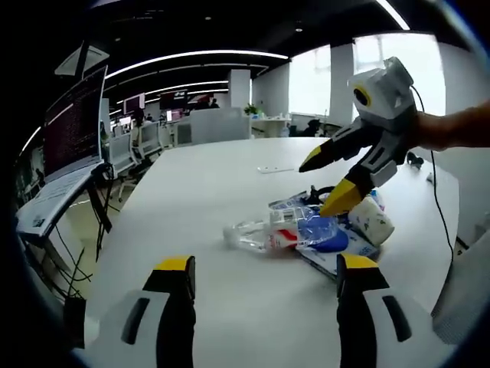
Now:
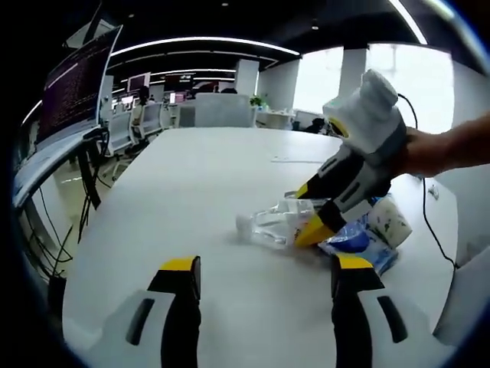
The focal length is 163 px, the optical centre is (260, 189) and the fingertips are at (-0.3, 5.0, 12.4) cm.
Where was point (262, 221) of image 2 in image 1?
[247, 231]
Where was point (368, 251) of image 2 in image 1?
[348, 250]
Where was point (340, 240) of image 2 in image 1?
[318, 242]
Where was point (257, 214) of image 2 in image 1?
[241, 224]
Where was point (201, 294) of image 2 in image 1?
[196, 294]
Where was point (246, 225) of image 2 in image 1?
[232, 236]
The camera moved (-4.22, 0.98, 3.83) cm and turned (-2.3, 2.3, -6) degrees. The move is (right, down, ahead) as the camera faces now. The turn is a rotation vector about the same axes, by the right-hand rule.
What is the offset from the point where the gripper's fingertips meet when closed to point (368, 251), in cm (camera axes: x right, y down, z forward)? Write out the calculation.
Match in image 1: (348, 250)
Lens distortion: too large to triangulate
Estimated depth: about 19.9 cm
Right of the camera: about 16.8 cm
Down from the camera: about 9.7 cm
From the fingertips = (right, down, depth) - fingertips = (16.8, 9.7, 19.9) - (-0.3, 5.0, 12.4) = (17.1, 4.7, 7.5) cm
Between the fingers? no
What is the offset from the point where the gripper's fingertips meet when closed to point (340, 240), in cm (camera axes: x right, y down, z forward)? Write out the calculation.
Match in image 1: (318, 242)
Lens distortion: too large to triangulate
Estimated depth: about 20.7 cm
Right of the camera: about 11.5 cm
Down from the camera: about 7.4 cm
From the fingertips = (right, down, depth) - fingertips = (11.5, 7.4, 20.7) - (-0.3, 5.0, 12.4) = (11.8, 2.4, 8.3) cm
Between the fingers? no
